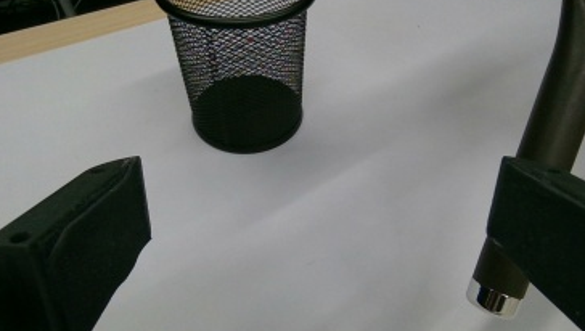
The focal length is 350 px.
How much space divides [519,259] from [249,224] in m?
0.151

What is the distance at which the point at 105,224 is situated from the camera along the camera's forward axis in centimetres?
7.0

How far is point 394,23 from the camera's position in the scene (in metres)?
0.364

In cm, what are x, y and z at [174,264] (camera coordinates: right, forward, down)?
(-6.5, 19.1, 5.4)

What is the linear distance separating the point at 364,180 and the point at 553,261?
16.0cm

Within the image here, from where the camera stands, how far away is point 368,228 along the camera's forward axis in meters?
0.208

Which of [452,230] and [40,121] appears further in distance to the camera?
[40,121]

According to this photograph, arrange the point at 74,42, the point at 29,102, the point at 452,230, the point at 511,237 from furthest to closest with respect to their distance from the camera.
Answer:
the point at 74,42 > the point at 29,102 > the point at 452,230 > the point at 511,237

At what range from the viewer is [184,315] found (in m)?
0.174

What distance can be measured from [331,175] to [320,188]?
1.4 centimetres

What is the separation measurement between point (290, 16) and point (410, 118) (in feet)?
0.450

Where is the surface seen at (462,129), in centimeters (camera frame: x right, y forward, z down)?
(13.0, 26.5, -2.8)

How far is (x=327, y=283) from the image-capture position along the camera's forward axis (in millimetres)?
187

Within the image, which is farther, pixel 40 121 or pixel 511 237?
pixel 40 121

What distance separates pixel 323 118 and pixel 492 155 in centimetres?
12.5

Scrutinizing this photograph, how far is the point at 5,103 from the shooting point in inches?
10.77

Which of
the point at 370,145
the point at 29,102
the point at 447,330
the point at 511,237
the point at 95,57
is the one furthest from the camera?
the point at 95,57

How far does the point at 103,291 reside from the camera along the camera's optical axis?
0.224 ft

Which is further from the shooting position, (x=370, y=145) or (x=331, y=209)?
(x=370, y=145)

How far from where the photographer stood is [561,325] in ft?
0.573

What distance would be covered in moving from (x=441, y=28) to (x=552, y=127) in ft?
0.948

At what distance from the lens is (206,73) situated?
19.9 cm

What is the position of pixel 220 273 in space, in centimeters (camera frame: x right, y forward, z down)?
(-3.9, 18.9, 5.9)
